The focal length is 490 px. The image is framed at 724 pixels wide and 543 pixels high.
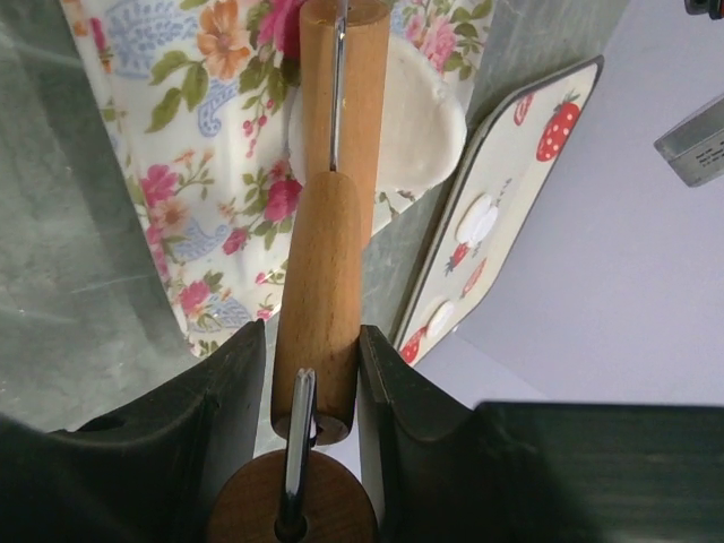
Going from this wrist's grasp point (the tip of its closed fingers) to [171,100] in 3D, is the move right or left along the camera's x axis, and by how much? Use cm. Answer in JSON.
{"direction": "left", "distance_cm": 4.5}

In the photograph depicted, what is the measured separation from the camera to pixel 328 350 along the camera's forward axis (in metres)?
0.13

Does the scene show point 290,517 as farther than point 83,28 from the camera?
No

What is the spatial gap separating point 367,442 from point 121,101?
0.388 feet

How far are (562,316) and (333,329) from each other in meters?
0.66

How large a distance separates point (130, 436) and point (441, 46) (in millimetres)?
262

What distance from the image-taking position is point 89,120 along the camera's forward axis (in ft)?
0.45

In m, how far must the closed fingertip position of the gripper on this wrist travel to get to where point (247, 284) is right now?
0.11

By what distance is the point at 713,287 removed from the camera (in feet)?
1.91

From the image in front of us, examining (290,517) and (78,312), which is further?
(78,312)

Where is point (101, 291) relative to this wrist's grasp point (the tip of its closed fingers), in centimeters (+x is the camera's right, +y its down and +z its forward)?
(-8.1, -1.1, 2.7)

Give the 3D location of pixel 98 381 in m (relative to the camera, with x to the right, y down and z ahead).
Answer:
(-0.113, 0.047, 0.202)

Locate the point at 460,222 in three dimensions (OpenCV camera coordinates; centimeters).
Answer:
(9.3, -4.7, 47.2)

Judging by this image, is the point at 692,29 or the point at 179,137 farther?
the point at 692,29

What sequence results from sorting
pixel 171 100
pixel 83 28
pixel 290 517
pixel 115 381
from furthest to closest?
1. pixel 115 381
2. pixel 171 100
3. pixel 83 28
4. pixel 290 517

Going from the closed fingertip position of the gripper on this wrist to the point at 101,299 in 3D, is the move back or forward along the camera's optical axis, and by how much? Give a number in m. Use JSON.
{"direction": "forward", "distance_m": 0.029}

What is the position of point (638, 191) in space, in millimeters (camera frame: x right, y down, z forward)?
(321, -93, 590)

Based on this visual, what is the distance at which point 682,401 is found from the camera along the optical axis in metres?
0.66

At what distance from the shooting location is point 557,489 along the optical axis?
0.03 meters

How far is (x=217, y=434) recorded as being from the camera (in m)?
0.09

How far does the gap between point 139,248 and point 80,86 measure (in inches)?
2.58

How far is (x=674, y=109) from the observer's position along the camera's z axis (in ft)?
1.76

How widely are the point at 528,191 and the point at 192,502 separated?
589 mm

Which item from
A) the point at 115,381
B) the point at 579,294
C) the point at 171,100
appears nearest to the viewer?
the point at 171,100

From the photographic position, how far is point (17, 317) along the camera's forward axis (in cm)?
15.3

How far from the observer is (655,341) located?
65.0 cm

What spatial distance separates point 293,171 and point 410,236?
0.20 metres
